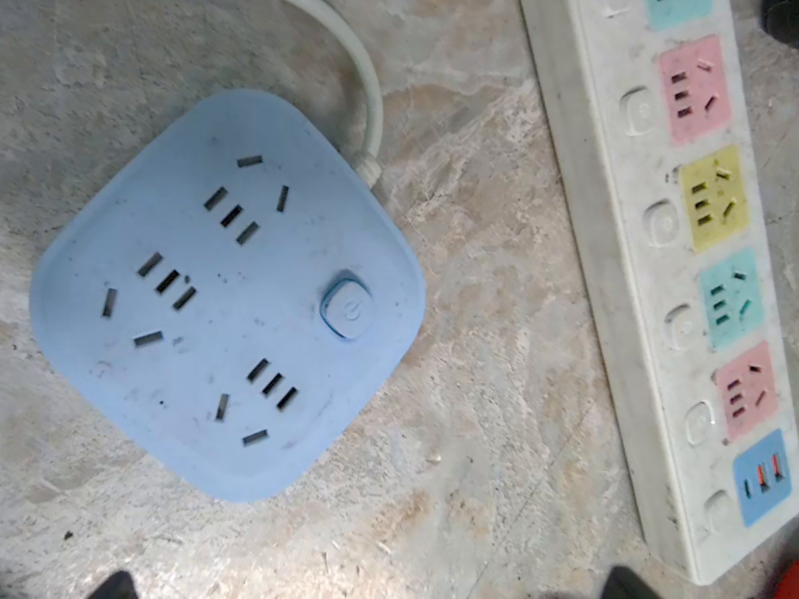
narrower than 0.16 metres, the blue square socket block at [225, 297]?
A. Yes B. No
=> A
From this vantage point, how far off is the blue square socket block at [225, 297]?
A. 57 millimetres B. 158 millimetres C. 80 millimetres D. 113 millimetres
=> B
